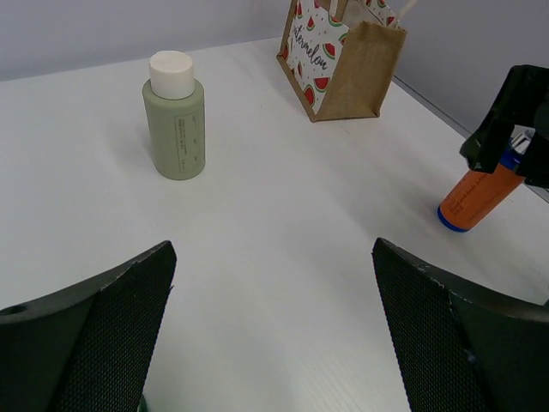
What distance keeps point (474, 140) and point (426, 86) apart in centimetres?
46.0

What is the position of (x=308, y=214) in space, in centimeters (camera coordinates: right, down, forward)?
(4.1, 0.7, 44.7)

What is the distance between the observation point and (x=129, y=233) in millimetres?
386

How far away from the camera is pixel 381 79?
553 millimetres

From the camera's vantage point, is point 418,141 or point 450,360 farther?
point 418,141

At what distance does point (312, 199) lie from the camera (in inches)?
18.29

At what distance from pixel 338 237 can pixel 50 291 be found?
1.067 feet

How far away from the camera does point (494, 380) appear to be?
0.219ft

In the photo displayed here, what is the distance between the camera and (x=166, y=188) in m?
0.43

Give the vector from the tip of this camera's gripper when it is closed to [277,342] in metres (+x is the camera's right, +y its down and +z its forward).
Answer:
(0.002, 0.118, 0.190)

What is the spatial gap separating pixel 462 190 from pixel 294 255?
0.785 ft

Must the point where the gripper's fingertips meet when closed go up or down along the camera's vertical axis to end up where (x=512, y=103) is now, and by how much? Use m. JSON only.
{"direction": "up", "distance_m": 0.112}

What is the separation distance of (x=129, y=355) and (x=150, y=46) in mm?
656

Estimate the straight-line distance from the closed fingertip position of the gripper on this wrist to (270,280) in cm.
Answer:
23.9

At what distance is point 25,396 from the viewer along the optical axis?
6.5 cm

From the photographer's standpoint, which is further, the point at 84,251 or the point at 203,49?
the point at 203,49

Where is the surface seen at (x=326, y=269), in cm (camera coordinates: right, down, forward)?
(5.8, 7.3, 39.9)

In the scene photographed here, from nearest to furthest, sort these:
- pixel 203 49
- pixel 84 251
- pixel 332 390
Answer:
pixel 332 390
pixel 84 251
pixel 203 49

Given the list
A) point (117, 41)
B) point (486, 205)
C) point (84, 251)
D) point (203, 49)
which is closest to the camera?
point (84, 251)

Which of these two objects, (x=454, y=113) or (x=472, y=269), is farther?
(x=454, y=113)

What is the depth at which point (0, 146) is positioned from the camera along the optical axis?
0.43 metres

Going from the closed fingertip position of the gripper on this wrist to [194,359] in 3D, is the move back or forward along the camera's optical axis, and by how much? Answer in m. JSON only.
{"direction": "forward", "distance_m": 0.168}

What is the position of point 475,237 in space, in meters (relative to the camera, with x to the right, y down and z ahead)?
(0.281, 0.040, 0.471)

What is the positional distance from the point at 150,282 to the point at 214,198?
32.2 centimetres

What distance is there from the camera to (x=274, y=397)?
30.9 centimetres

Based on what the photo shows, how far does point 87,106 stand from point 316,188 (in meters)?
0.36

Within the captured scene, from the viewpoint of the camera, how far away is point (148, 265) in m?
0.12
